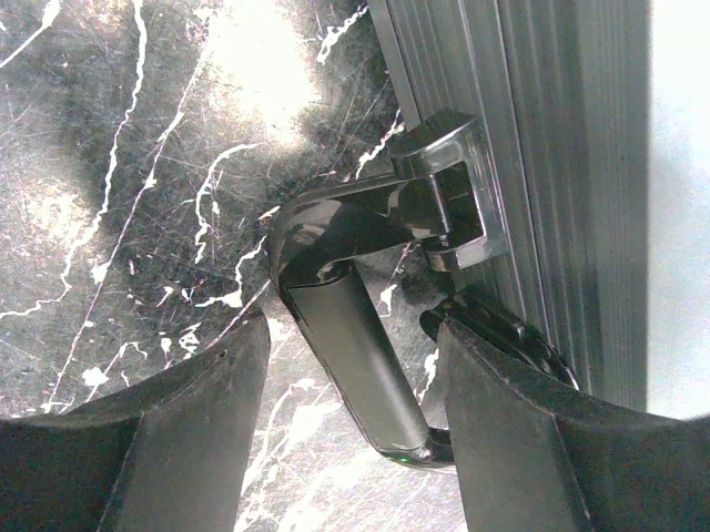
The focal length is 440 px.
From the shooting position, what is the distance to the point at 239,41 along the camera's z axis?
11.5cm

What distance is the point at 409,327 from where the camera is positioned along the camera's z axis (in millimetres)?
179

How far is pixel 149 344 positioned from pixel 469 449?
10.2 centimetres

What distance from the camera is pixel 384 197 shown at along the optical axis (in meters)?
0.11

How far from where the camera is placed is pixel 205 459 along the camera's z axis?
0.296 ft

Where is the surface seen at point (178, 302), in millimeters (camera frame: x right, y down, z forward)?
(-56, 10, 137)

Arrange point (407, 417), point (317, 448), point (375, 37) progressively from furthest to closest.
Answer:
point (317, 448) > point (407, 417) > point (375, 37)

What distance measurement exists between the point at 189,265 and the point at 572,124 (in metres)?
0.11

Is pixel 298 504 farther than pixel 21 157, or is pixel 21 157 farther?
pixel 298 504

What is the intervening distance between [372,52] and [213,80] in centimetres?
4.7

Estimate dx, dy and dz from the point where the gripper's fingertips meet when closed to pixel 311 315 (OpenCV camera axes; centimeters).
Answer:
(-1.2, -0.6, -1.2)

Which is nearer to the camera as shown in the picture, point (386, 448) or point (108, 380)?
point (108, 380)

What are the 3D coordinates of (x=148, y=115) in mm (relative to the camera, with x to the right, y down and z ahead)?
(-55, -41, 114)

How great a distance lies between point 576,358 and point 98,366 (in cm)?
14.0

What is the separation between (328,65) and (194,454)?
0.352 ft

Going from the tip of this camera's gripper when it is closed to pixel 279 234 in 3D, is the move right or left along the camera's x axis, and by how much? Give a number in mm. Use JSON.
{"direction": "left", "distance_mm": 20}

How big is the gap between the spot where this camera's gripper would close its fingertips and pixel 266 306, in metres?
0.03

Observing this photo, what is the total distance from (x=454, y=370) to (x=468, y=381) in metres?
0.02

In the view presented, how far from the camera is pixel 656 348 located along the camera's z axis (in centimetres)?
8.3

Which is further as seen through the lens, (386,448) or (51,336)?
(386,448)

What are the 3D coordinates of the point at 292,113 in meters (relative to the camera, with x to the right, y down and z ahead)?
(-0.019, -0.046, 0.128)

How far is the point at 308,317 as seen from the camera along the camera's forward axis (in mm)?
138

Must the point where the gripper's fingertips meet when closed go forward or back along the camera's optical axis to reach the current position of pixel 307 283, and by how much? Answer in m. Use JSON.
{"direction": "back", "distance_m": 0.020}

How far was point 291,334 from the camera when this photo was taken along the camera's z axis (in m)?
0.16

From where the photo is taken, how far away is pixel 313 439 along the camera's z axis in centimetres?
18.4

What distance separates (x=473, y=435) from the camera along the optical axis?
0.10 meters

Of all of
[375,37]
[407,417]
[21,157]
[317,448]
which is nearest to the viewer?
[21,157]
